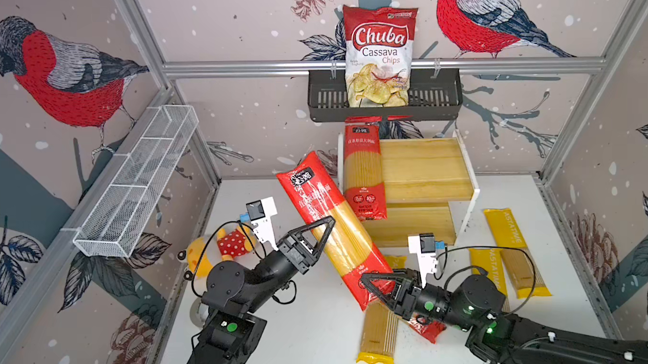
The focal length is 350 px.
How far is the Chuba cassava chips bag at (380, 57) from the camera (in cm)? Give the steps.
Endpoints: (380, 6), (380, 108)
Real size ≈ 24.3 cm
Apparent size = 108 − 6 = 102 px
Distance = focal length × real size ÷ apparent size = 350 × 24.3 ÷ 102 = 83.4 cm
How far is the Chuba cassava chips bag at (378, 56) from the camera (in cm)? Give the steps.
Endpoints: (345, 56), (412, 56)
Real size ≈ 17.0 cm
Apparent size = 412 − 345 = 67 px
Distance = focal length × real size ÷ apparent size = 350 × 17.0 ÷ 67 = 88.8 cm
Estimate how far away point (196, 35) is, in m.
0.905
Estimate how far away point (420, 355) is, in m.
0.848
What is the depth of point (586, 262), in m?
1.061
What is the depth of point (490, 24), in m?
0.902
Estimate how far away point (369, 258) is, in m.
0.617
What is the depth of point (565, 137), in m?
1.127
